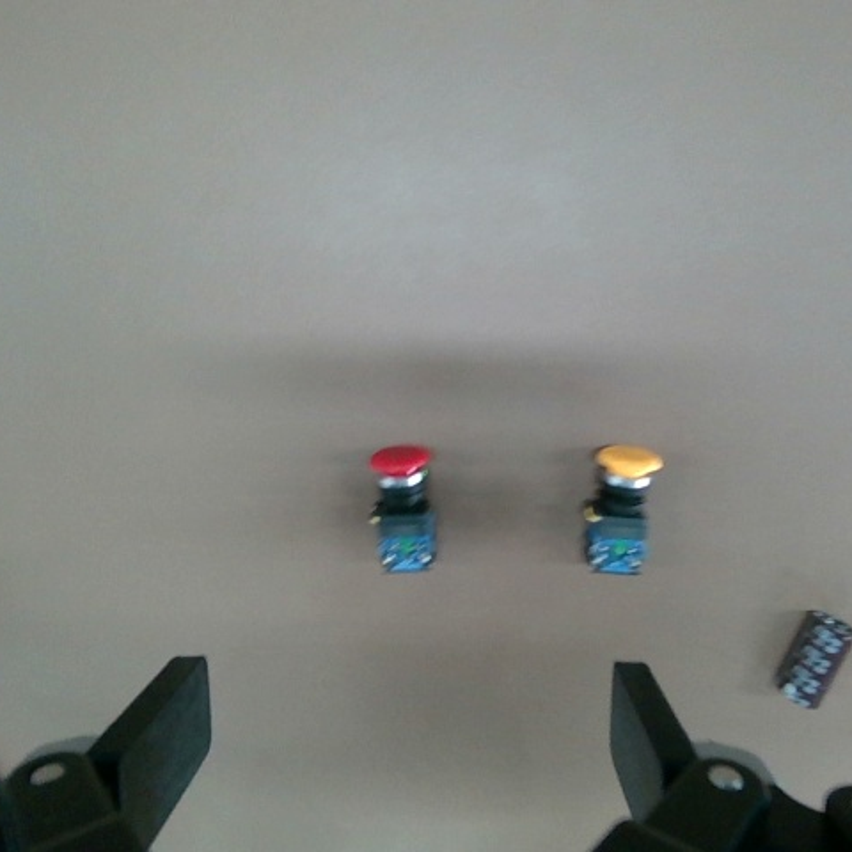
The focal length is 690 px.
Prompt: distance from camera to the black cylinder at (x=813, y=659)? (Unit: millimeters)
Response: approx. 468 mm

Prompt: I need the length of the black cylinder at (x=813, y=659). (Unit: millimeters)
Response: approx. 67 mm

